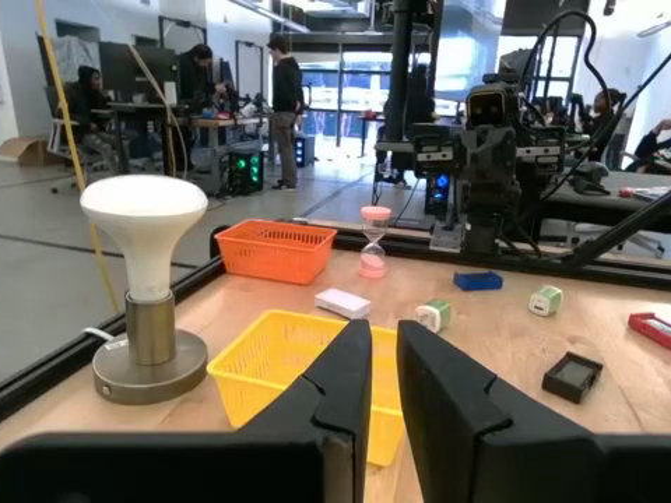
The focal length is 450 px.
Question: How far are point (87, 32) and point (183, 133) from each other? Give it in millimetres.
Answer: About 1223 millimetres apart.

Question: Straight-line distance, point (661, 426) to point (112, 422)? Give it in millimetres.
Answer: Estimated: 449 millimetres.

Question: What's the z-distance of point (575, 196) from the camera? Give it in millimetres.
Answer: Its depth is about 1000 millimetres.

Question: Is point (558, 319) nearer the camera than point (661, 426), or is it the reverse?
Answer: That's point (661, 426).

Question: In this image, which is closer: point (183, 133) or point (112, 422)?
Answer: Looks like point (112, 422).

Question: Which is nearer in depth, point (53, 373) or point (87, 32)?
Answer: It's point (53, 373).

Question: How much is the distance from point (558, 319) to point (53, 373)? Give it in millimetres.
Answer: They're about 551 millimetres apart.

